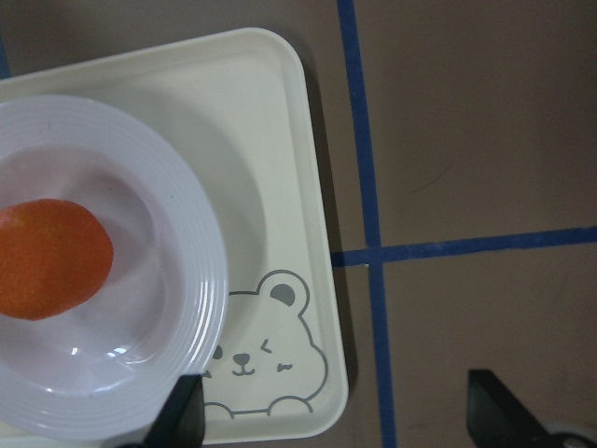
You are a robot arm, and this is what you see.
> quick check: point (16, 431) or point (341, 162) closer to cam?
point (341, 162)
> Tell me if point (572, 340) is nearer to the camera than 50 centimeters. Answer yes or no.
yes
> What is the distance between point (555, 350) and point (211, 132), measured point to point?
roughly 25.6 centimeters
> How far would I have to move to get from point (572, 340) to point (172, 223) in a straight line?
roughly 26.3 centimeters
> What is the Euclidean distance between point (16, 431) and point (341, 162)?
roughly 31.0 centimeters
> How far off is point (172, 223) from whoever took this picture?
roughly 28.4 centimeters
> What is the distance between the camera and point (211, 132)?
roughly 27.9 centimeters
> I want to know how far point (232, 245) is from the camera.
roughly 28.6 centimeters
